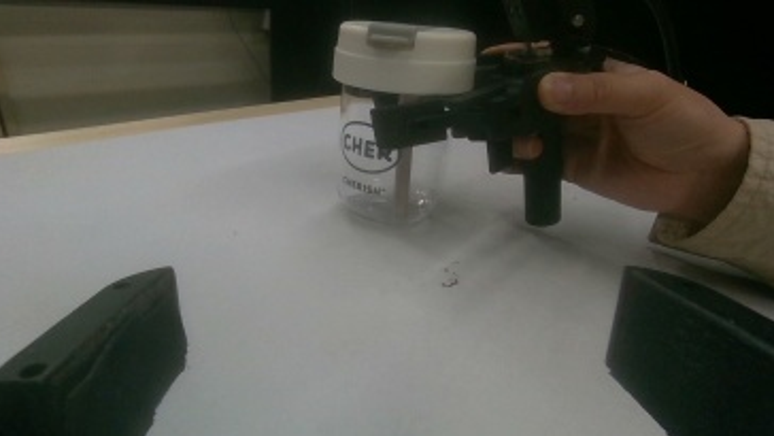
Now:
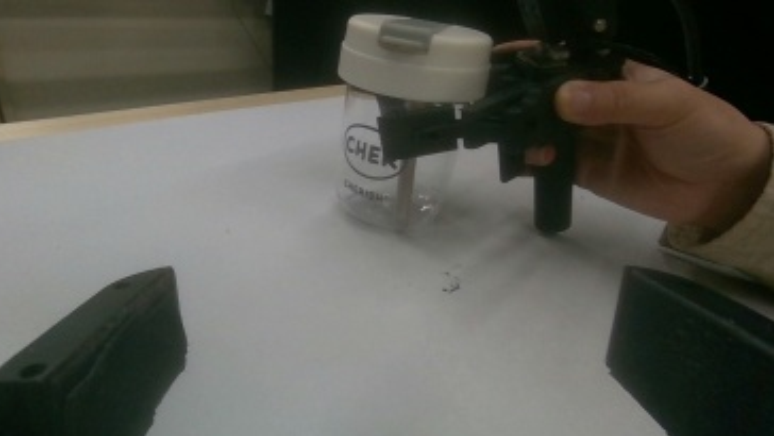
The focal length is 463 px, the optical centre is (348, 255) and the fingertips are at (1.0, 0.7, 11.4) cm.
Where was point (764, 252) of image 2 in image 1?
[747, 240]
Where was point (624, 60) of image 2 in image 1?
[604, 57]
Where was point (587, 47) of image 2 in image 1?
[570, 46]
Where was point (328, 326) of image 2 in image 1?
[332, 318]
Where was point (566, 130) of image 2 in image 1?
[553, 128]
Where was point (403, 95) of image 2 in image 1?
[392, 89]
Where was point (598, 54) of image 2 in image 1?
[580, 52]
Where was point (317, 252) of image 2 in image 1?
[320, 248]
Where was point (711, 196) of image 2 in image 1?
[692, 186]
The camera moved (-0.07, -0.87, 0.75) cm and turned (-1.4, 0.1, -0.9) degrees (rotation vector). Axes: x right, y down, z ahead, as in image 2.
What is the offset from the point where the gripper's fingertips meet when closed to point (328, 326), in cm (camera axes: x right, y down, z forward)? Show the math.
In image 1: (332, 318)
Lens distortion: small
Without the rotation = (332, 318) rotated by (1.4, -0.1, 0.9) degrees = (330, 306)
Parallax in y = 306 - 326 = -20 px
Pixels from centre = 306 - 255 = 51 px
Depth = (focal length * move down - pixels from centre * move ahead) / parallax = (463 * (-0.87) - 51 * 0.75) / (-20) = (-402.81 - 38.25) / (-20) = -441.06 / (-20) = 22.1 cm
Right of the camera = (x - centre x) * depth / focal length = (328 - 348) * 22.1 / 463 = -1.0 cm
Down from the camera = (y - centre y) * depth / focal length = (326 - 255) * 22.1 / 463 = 3.4 cm
Offset = (right, down, depth) - fingertips = (-1.0, 3.4, 22.1) - (1.0, 0.7, 11.4) = (-2.0, 2.7, 10.7) cm
Between the fingers? no
